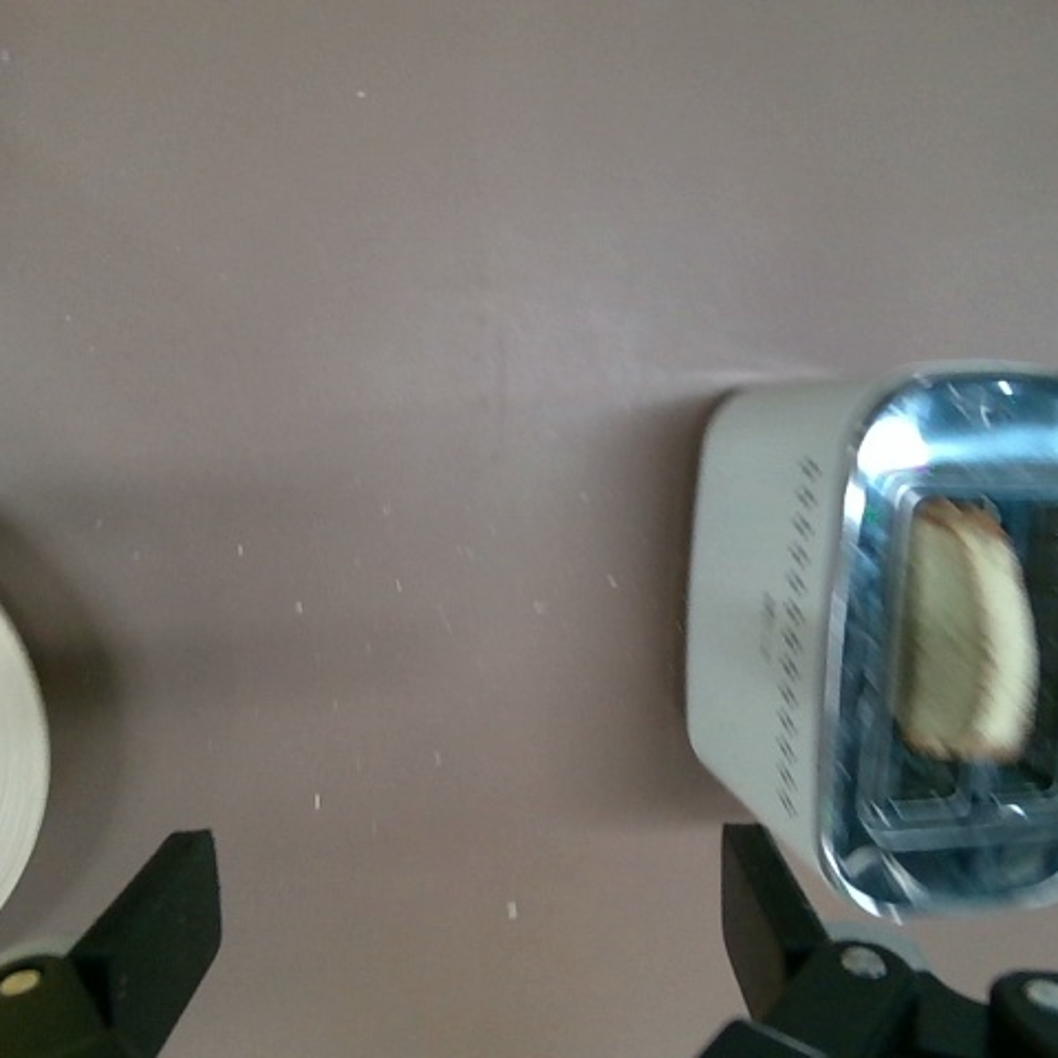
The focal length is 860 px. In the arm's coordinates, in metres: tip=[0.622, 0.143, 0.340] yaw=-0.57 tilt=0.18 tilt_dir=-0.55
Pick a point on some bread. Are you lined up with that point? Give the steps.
Bread: at (966, 699)
Going straight down, the gripper lands at: (401, 571)
Offset right in the picture ≈ 0.218 m
Offset up in the picture ≈ -0.031 m
Picture right, in the arm's axes = (cos(yaw), sin(yaw)) = (cos(-0.57), sin(-0.57)) = (0.842, -0.540)
Picture up, in the arm's axes = (-sin(yaw), cos(yaw)) = (0.540, 0.842)
Move = offset right × picture right + offset up × picture up = 0.218 × (0.842, -0.540) + (-0.031) × (0.540, 0.842) = (0.167, -0.144) m
Goal = tip + move = (0.622, 0.143) + (0.167, -0.144) = (0.789, -0.001) m
Distance to move = √(0.167² + (-0.144)²) = 0.221 m
Lined up (within 0.02 m)? 0.221 ≥ 0.02, so no
